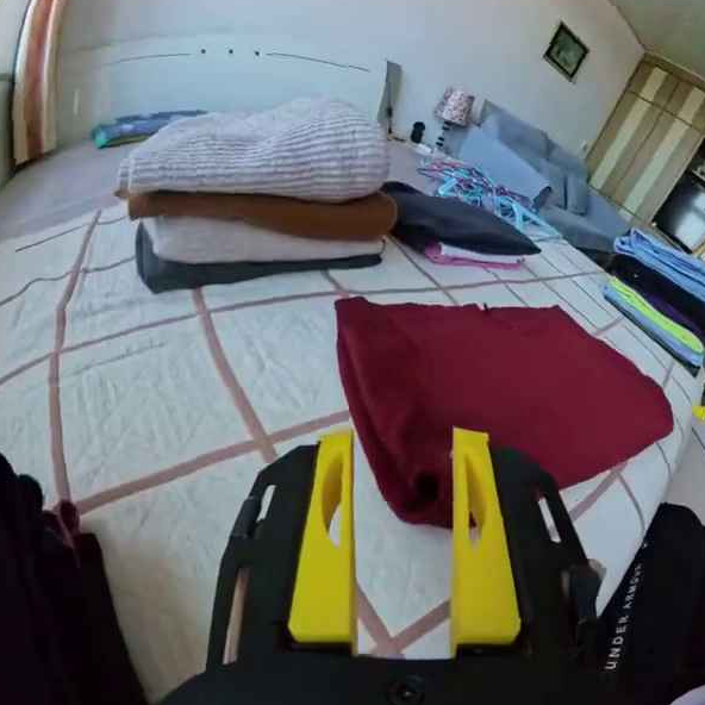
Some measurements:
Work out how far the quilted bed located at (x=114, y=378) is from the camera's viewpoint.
About 32.1 centimeters.

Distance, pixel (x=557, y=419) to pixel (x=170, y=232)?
The distance is about 54.7 centimeters.

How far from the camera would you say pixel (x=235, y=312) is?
The depth is 42.6 centimeters.

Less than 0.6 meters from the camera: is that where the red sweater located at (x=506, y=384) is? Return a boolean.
true

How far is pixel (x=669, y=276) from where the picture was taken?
71.6 centimeters or so.

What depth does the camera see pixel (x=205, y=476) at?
26.1 centimeters or so.

